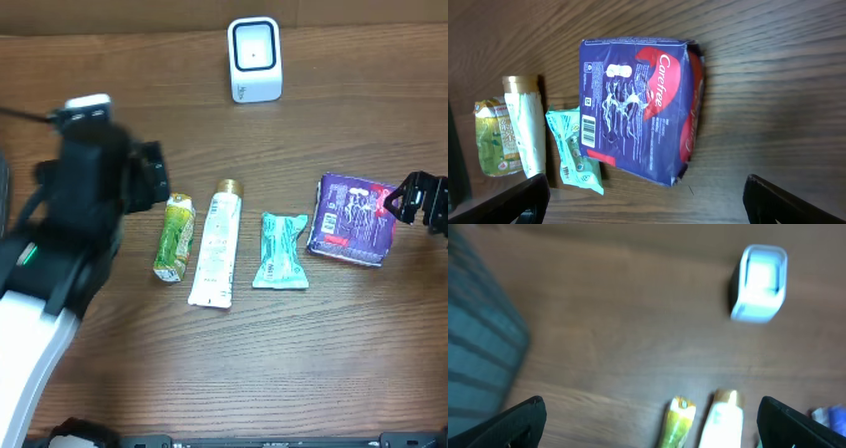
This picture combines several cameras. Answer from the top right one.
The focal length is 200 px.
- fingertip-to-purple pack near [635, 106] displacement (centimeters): 0.9 left, 0.2 up, 9.0 forward
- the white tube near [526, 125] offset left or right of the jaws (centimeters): 18.0 left
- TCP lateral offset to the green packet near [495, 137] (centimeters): 25.8 left
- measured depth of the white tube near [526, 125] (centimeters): 30.1
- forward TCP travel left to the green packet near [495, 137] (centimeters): 21.9
